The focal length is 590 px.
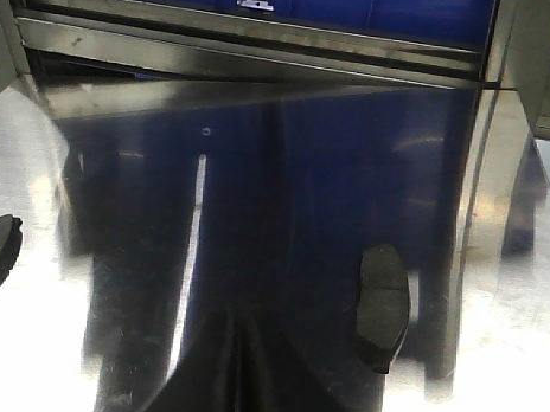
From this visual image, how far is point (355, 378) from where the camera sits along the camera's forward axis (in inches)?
14.86

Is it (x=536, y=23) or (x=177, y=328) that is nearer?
(x=177, y=328)

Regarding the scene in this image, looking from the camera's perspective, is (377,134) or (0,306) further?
(377,134)

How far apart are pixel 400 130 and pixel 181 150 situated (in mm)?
226

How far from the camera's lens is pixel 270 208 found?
51.7cm

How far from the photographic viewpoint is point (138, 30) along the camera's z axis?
0.72 m

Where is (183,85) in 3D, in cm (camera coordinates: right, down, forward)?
(-11.2, -14.7, 70.9)

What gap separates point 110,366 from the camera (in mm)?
385

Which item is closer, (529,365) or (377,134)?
(529,365)

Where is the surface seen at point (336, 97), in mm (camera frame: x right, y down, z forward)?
(69, -124, 677)

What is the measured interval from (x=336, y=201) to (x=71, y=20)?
429 millimetres

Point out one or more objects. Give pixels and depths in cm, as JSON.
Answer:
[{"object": "small white tag", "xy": [251, 1], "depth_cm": 77.4}]

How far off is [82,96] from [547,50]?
51.9 centimetres

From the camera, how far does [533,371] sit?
38.0 cm

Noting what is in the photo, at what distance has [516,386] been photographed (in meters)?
0.37

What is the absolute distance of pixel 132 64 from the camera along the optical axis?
2.387 feet

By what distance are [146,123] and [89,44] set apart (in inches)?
6.46

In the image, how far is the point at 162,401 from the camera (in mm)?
82
